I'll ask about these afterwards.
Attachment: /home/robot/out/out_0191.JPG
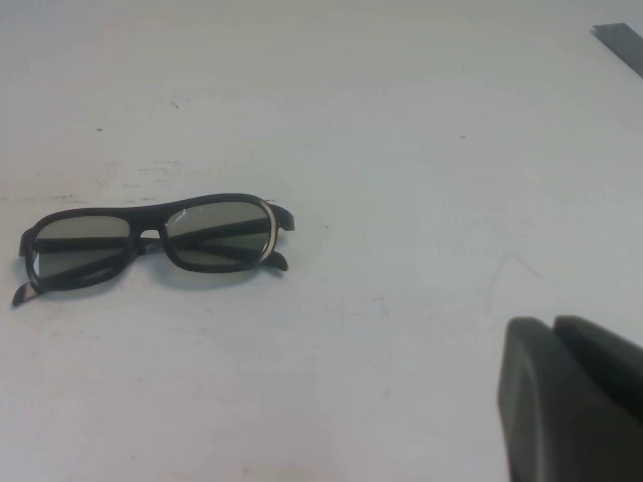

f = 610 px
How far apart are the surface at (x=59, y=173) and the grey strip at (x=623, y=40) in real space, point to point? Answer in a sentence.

The distance is about 0.466 m.

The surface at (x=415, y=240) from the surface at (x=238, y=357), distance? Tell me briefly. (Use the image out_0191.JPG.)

Roughly 0.123 m.

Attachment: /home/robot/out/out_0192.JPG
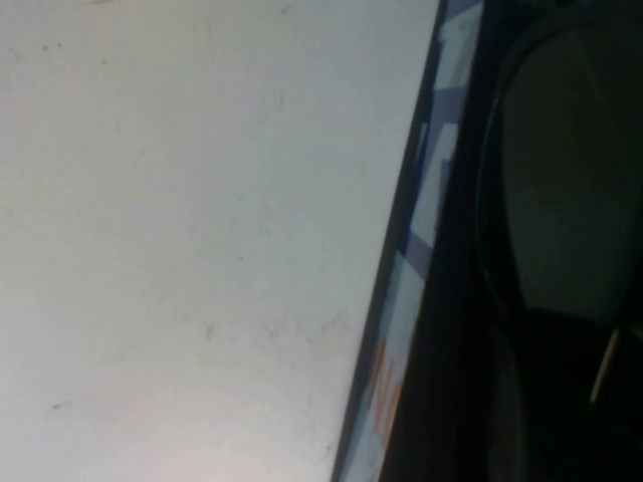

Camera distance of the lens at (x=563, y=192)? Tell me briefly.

Somewhere near 0.140 m.

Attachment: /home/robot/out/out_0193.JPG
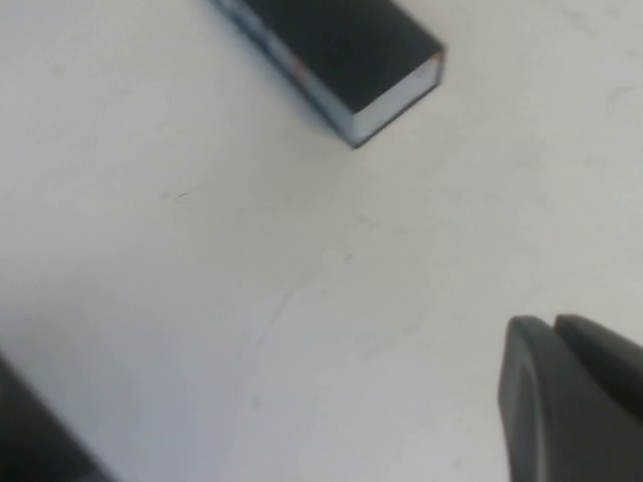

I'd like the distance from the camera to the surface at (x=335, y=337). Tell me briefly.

Somewhere near 0.328 m.

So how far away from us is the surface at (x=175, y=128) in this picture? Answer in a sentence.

The depth is 0.399 m.

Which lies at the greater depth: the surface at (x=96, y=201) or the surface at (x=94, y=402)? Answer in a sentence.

It would be the surface at (x=96, y=201).

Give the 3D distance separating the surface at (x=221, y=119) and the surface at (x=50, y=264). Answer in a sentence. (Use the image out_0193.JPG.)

The distance is about 0.138 m.

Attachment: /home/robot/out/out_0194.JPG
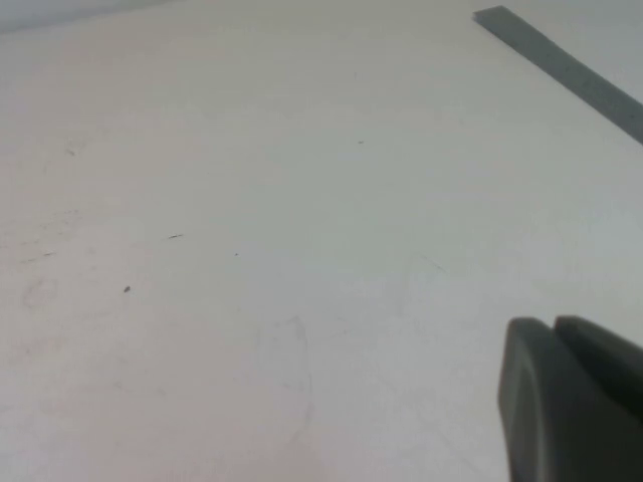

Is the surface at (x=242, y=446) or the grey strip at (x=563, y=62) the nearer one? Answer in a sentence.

Pretty sure it's the surface at (x=242, y=446).

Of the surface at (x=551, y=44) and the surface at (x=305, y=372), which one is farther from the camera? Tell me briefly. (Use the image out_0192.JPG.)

The surface at (x=305, y=372).

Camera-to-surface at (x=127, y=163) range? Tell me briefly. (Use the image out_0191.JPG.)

Depth: 0.422 m.

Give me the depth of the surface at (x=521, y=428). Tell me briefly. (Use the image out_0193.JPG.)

About 0.106 m.

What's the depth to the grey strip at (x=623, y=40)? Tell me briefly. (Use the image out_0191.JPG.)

0.523 m.

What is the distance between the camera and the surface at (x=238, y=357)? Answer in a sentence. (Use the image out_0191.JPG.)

The depth is 0.296 m.

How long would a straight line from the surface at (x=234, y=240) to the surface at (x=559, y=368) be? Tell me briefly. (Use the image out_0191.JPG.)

Roughly 0.263 m.

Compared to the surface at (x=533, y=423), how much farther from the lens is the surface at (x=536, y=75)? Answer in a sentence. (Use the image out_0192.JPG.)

The gap is 0.057 m.

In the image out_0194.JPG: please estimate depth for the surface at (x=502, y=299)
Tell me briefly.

Maybe 0.311 m.

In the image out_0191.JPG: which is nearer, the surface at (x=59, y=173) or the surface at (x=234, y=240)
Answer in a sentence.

It's the surface at (x=234, y=240).

